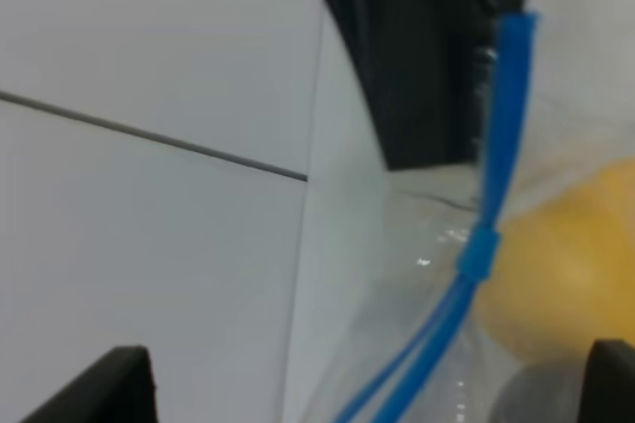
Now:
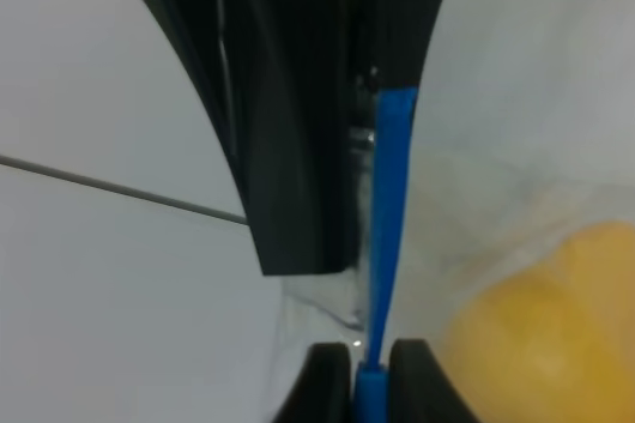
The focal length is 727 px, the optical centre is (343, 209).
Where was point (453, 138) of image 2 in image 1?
hidden
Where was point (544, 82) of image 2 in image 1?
out of view
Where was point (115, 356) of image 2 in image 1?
[158, 273]
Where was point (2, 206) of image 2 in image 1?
[43, 129]
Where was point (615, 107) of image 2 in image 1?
out of view
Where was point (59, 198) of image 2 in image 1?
[97, 121]
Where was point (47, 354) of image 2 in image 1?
[94, 271]
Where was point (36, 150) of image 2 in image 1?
[72, 74]
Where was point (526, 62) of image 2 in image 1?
out of view
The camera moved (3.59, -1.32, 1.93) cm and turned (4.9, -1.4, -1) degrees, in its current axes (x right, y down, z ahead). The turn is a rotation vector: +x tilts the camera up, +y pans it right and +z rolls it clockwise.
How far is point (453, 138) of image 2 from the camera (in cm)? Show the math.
Match in image 1: hidden, so can't triangulate
Depth ≈ 42.7 cm
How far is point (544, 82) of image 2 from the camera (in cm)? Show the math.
Match in image 1: out of view, so can't triangulate
Depth ≈ 37.4 cm
